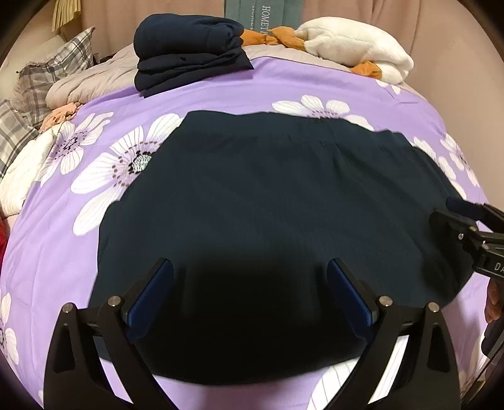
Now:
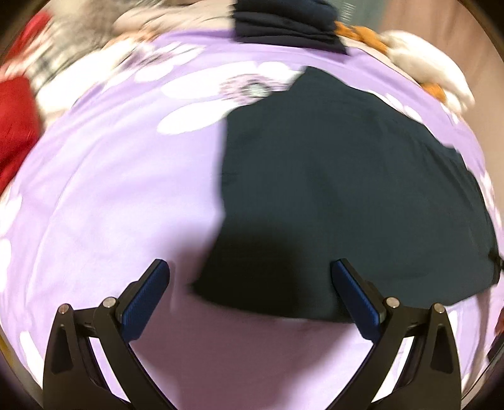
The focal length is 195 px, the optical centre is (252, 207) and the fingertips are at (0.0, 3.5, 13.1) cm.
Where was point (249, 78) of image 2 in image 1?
[137, 149]
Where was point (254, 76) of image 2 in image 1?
[142, 144]
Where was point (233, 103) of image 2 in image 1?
[120, 188]
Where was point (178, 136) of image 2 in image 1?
[86, 236]
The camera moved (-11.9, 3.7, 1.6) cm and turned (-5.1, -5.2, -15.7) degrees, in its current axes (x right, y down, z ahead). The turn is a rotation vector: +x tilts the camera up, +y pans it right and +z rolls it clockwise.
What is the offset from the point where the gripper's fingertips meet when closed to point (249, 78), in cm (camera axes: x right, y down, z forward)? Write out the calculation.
Match in image 1: (137, 149)
Lens distortion: too large to triangulate
Depth by eye: about 24.7 cm
Right of the camera: about -0.6 cm
Down from the camera: about -19.4 cm
Offset = (right, down, depth) - fingertips = (-0.6, -19.4, 24.7) - (0.0, 3.5, 13.1) = (-0.6, -22.9, 11.6) cm
Between the fingers? no
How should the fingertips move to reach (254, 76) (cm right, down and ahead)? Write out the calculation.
Match in image 1: (142, 144)
Lens distortion: too large to triangulate
Depth by eye: about 25.3 cm
Right of the camera: about 0.3 cm
Down from the camera: about -20.3 cm
Offset = (right, down, depth) - fingertips = (0.3, -20.3, 25.3) - (0.0, 3.5, 13.1) = (0.3, -23.8, 12.2) cm
Between the fingers? no
